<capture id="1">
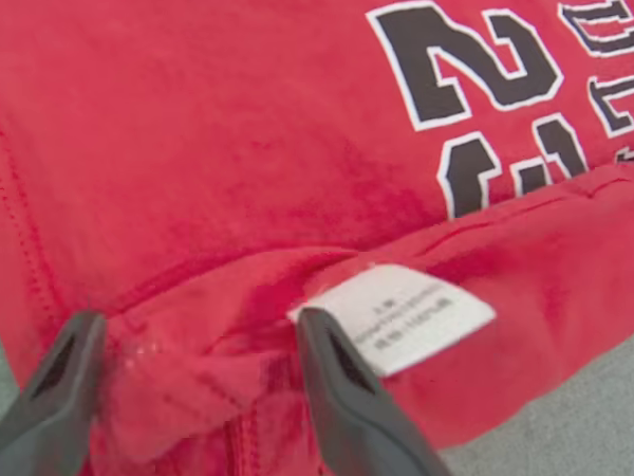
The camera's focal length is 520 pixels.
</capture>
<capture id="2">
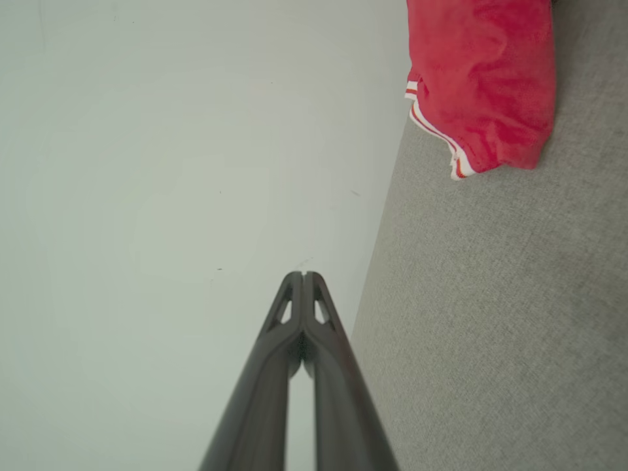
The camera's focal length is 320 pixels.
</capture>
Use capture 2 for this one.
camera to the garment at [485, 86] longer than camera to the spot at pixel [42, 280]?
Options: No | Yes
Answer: No
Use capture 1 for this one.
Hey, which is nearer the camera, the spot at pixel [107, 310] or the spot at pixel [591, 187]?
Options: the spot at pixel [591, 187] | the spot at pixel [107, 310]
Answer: the spot at pixel [107, 310]
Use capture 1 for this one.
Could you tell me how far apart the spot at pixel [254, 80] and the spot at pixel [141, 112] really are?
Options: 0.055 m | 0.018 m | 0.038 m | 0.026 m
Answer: 0.038 m
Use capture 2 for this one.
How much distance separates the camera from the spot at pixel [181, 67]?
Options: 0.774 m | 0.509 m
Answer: 0.509 m
